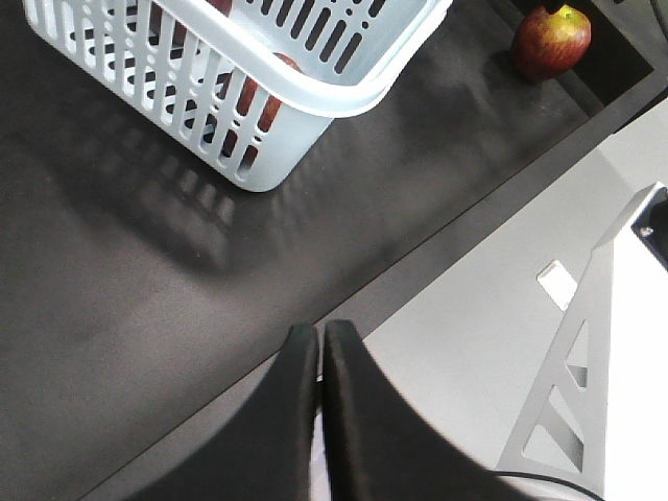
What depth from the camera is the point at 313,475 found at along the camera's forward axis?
301 mm

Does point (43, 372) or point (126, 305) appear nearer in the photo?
point (43, 372)

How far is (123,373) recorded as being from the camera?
30.6 cm

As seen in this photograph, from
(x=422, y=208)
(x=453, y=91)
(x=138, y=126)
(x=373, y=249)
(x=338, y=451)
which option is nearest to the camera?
(x=338, y=451)

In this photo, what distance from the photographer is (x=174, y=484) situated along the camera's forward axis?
0.197 feet

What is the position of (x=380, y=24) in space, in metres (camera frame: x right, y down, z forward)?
(0.045, -0.163, 0.414)

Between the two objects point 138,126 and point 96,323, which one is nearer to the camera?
point 96,323

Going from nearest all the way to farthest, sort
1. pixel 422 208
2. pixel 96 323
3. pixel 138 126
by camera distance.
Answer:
1. pixel 96 323
2. pixel 138 126
3. pixel 422 208

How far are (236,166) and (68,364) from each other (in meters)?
0.163

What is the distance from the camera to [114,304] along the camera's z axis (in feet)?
1.055

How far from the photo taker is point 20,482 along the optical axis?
264 millimetres

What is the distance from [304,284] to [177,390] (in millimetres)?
115

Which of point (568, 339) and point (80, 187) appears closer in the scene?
point (80, 187)

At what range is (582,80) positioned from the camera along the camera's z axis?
66.0 centimetres

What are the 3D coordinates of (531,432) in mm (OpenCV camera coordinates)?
(189, 185, 475)

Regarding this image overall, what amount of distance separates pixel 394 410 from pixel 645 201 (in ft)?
1.460

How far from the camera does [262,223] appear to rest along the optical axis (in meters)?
0.390

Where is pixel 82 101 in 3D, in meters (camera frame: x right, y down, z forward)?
(-0.174, -0.092, 0.376)

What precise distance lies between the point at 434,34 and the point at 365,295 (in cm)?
38.6

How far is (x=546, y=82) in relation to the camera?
62.8 cm

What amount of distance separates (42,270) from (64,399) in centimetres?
7.8

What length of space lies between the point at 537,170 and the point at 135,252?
12.91 inches

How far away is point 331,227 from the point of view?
0.414 meters
